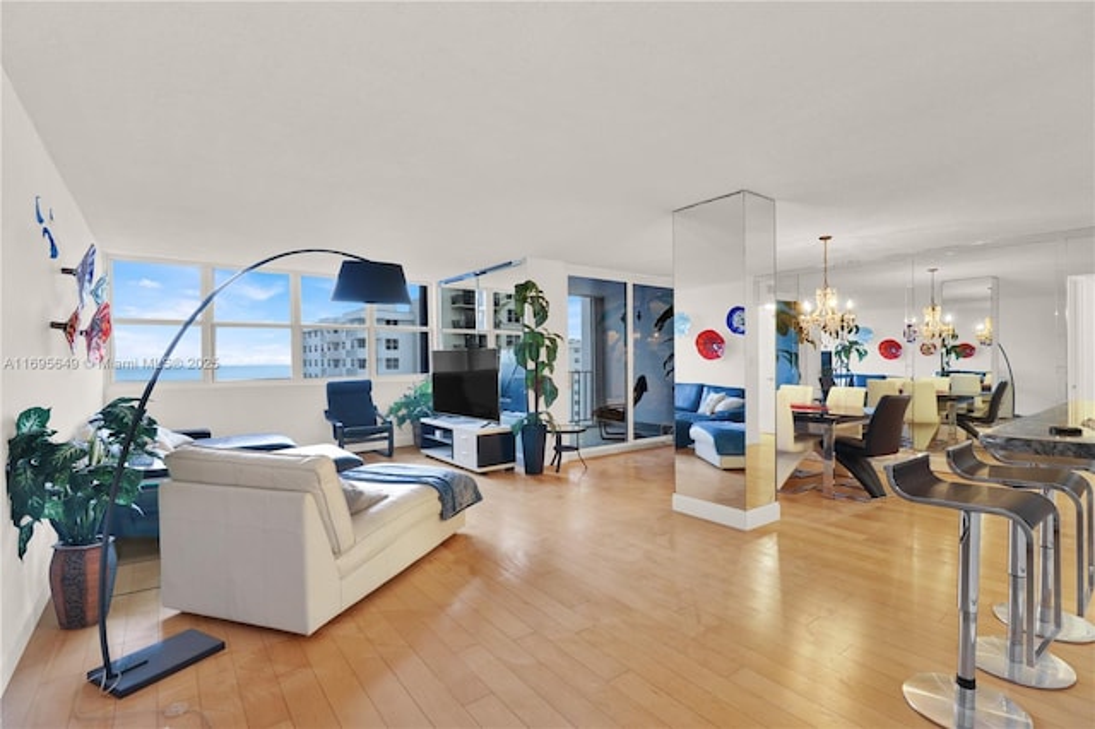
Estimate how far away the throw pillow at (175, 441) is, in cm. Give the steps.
Edges: (154, 440), (194, 440)
True size ≈ 31.5 cm
Size in the image = 194 - 154 = 40 px
Focal length ≈ 550 px
Distance = focal length · true size / size in the image = 550 · 31.5 / 40 = 433.1 cm
